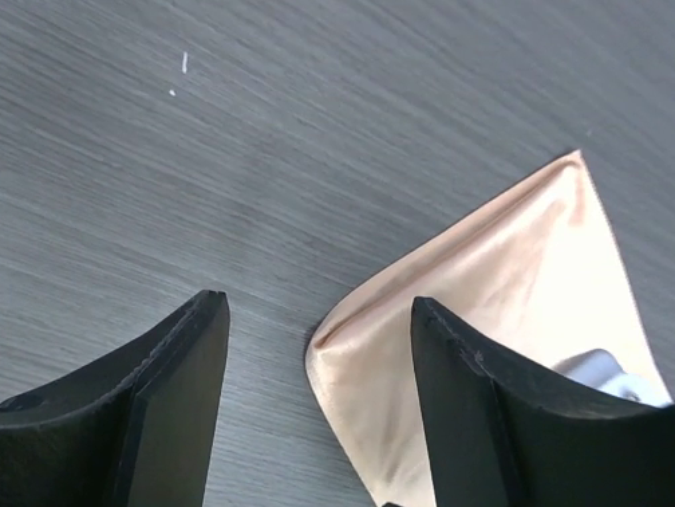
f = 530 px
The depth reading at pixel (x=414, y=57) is 0.33 m.
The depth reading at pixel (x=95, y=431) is 0.07 m.
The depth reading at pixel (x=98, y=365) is 0.09 m.
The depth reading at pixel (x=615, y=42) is 0.40 m.
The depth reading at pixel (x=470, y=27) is 0.35 m.
